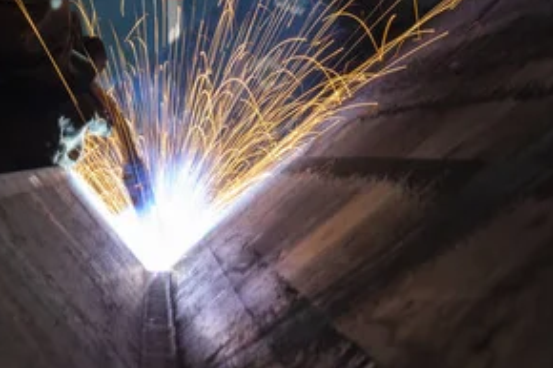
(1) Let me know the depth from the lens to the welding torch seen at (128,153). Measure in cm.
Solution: 145.9cm
